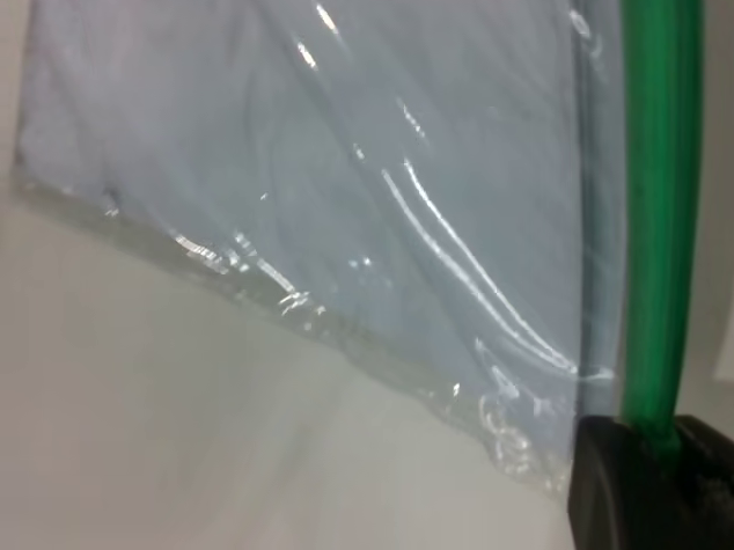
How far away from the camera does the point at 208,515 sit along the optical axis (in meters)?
0.23

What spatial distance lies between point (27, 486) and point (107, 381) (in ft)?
0.23

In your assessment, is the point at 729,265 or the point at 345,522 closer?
the point at 729,265

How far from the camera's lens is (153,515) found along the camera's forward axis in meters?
0.25

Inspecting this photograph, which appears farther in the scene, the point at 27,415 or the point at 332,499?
the point at 27,415

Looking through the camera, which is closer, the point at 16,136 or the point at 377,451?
the point at 377,451

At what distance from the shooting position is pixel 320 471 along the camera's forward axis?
0.21 metres

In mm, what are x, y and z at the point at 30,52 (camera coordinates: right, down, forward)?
(-119, -79, 250)

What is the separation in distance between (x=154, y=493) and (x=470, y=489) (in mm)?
119

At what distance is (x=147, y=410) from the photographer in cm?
24.1

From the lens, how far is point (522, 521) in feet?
0.58

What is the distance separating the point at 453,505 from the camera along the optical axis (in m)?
0.19

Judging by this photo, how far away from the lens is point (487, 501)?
181mm

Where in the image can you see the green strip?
(659, 227)

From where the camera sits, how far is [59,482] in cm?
26.8

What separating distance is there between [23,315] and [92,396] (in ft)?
0.14

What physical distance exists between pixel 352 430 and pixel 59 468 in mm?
135

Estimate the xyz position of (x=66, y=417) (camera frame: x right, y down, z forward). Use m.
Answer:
(-0.111, 0.053, 0.261)
